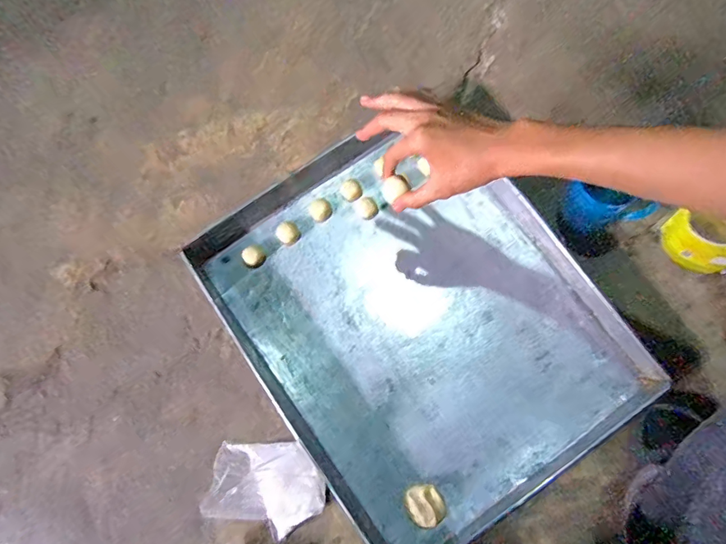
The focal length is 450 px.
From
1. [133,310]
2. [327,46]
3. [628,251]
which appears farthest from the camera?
[327,46]

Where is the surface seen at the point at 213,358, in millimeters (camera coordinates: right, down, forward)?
(-199, 120, 627)

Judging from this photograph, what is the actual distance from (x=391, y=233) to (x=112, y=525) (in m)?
0.521

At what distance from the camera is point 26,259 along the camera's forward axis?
0.696 metres

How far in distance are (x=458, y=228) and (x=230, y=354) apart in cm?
35.9

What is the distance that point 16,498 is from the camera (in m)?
0.595

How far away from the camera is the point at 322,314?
623mm

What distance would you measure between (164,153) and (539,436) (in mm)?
672

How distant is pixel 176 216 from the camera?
0.686 metres

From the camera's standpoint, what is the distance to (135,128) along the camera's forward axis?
741 millimetres

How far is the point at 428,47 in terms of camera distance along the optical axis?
2.345ft

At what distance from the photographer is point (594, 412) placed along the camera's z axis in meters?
0.534

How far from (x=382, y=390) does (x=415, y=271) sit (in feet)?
0.562

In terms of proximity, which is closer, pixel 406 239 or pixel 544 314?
pixel 544 314

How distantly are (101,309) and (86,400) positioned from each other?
123 millimetres

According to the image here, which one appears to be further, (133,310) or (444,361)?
(133,310)

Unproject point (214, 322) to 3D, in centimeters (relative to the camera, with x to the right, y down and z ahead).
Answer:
(-19.7, 7.1, 63.2)

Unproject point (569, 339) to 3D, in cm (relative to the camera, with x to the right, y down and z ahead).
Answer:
(27.9, 9.1, 56.6)

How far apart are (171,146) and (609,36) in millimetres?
679

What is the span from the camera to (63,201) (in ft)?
2.390

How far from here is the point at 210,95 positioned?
74.9 centimetres

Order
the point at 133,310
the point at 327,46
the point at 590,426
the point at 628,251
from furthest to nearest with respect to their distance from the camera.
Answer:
the point at 327,46 > the point at 133,310 > the point at 628,251 > the point at 590,426
